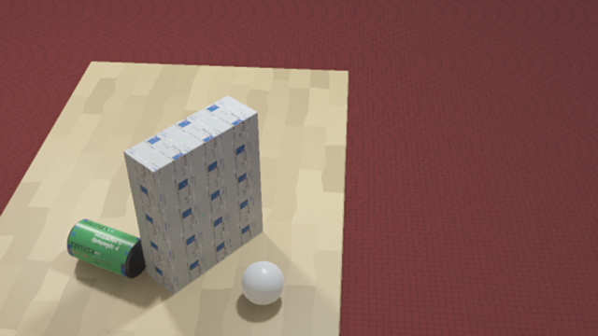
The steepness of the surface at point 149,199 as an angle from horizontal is 90°.
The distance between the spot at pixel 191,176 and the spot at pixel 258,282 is 18.9 cm.
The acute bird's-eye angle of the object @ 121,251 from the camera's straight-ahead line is 65°.
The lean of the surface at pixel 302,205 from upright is 90°.
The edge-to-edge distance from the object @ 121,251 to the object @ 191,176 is 0.6 cm.
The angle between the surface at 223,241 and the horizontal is 90°.
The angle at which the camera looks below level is 39°.
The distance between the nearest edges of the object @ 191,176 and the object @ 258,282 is 7.3 cm.
